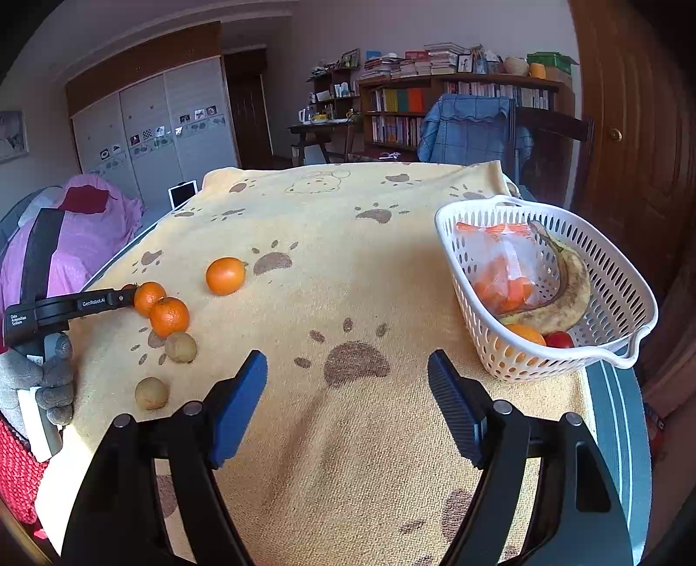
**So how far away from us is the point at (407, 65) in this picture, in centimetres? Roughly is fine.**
128 centimetres

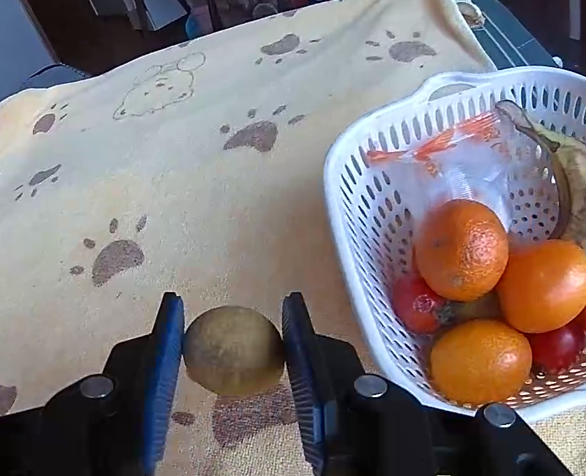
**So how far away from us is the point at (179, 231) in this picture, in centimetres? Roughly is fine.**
30 centimetres

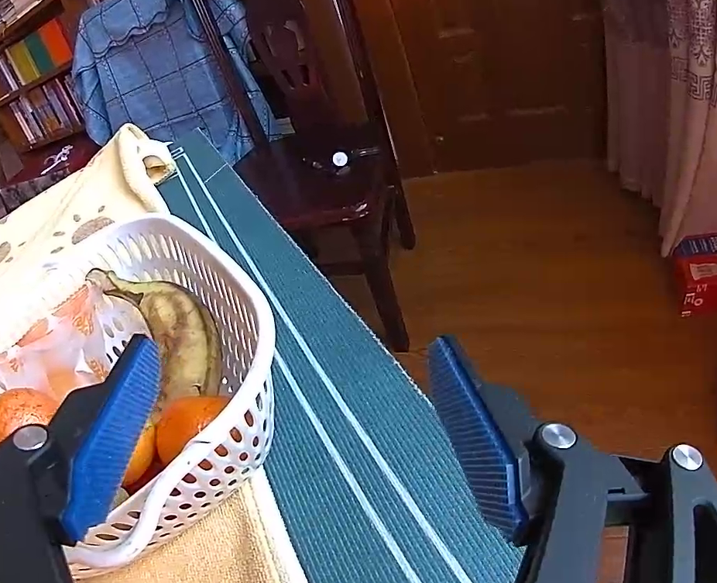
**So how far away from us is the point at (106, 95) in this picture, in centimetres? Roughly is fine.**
121 centimetres

